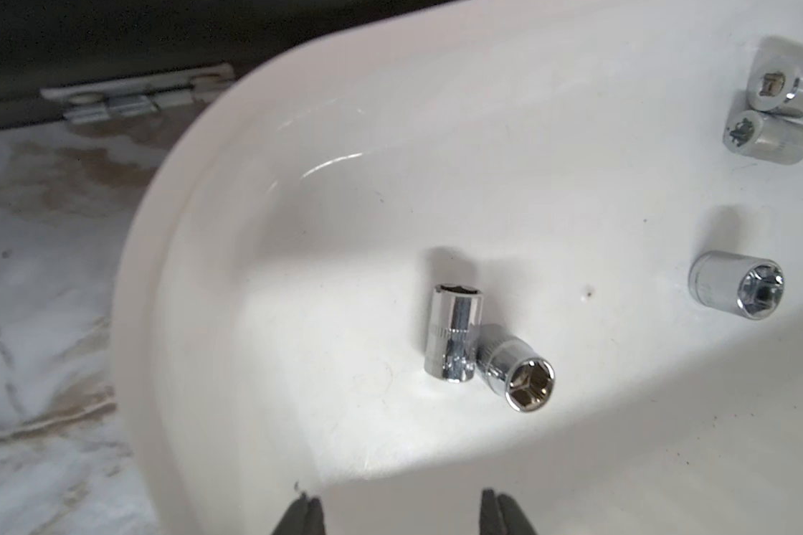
### How far left or right of the fingertips is the small chrome socket at 736,282?
Options: 4.3 in left | 4.3 in right
4.3 in right

### How far forward, along the gripper's axis, is the short socket at 454,309 from the tips of the jaws?
Options: 2.2 in | 0.5 in | 0.2 in | 1.0 in
2.2 in

### need to line up on the short socket at 454,309, how much each way
0.6 in right, 0.3 in up

